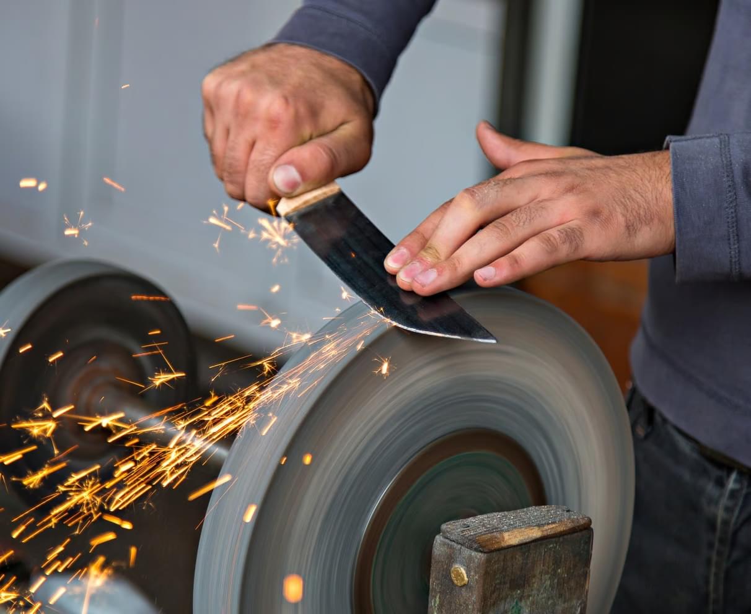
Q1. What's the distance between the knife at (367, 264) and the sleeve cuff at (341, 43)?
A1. roughly 0.224 m

